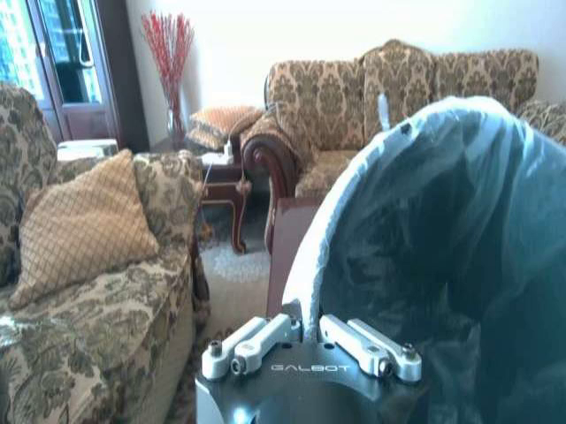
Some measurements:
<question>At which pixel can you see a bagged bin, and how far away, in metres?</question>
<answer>442,239, 0.24m</answer>
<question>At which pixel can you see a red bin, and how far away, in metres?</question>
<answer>This photo doesn't show any red bin.</answer>
